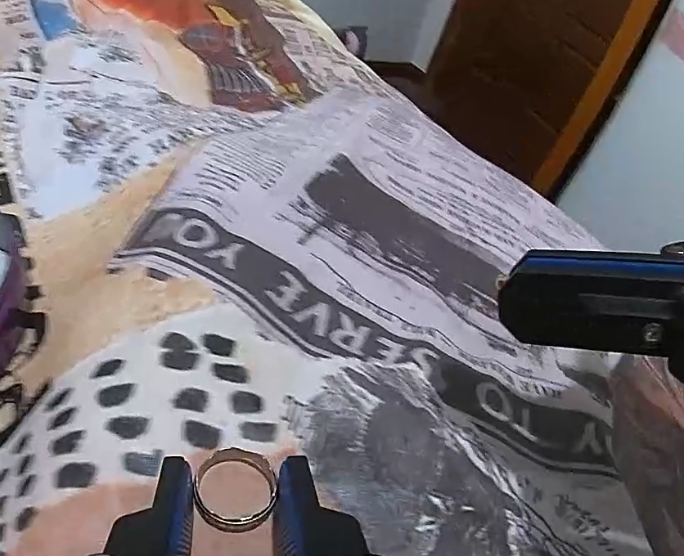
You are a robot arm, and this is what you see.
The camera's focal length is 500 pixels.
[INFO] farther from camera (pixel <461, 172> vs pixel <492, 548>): pixel <461, 172>
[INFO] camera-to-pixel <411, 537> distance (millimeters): 121
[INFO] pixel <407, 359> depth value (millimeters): 170
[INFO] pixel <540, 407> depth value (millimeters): 170
